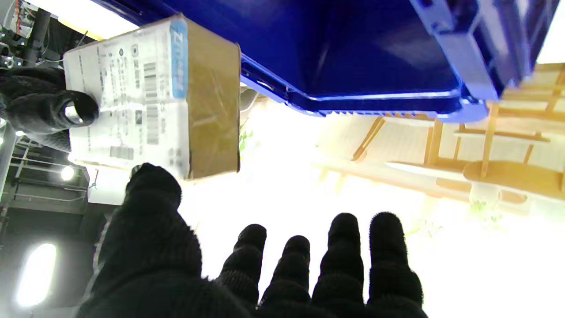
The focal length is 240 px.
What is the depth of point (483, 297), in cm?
42.1
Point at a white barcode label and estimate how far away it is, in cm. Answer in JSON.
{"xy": [150, 66], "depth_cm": 12.8}
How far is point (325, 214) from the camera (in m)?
0.631
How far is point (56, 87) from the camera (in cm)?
20.0
